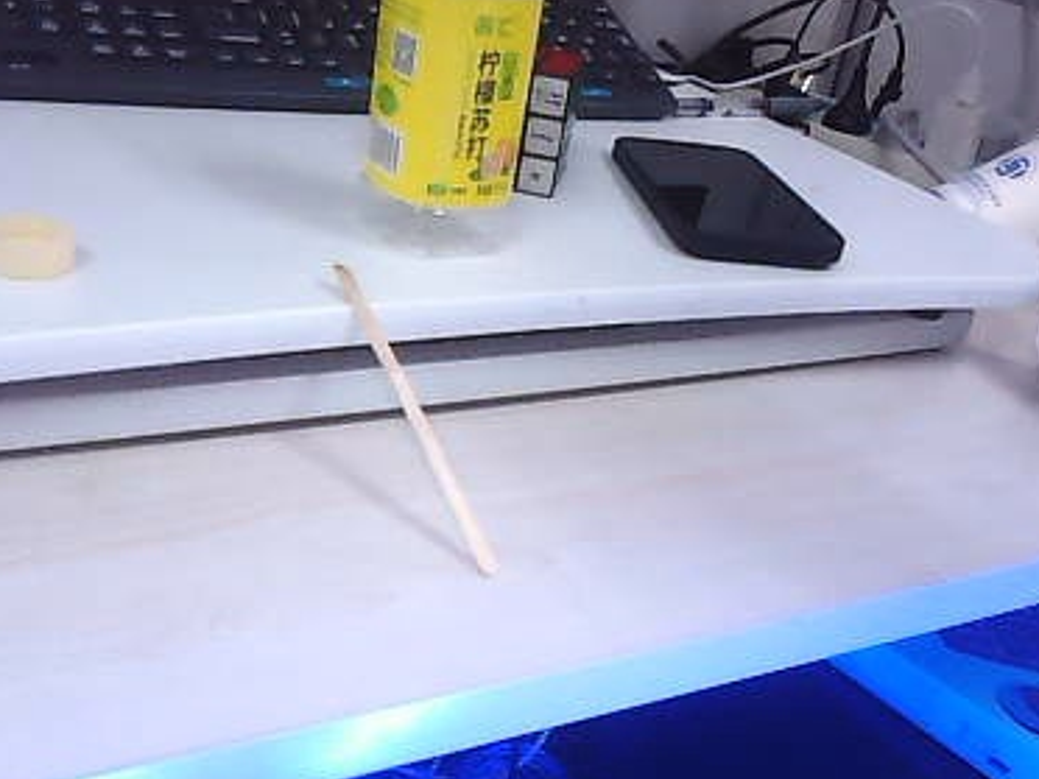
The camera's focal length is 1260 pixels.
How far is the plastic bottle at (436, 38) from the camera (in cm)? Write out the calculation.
Actual span ~ 6.3 cm
Endpoints: (379, 34), (535, 47)
Span in the image = sqrt((535 - 379)**2 + (47 - 34)**2) = 157 px
Depth = focal length * actual span / span in the image = 1260 * 6.3 / 157 = 50.6 cm
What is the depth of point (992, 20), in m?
1.001
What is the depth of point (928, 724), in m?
0.860
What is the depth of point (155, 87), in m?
0.665
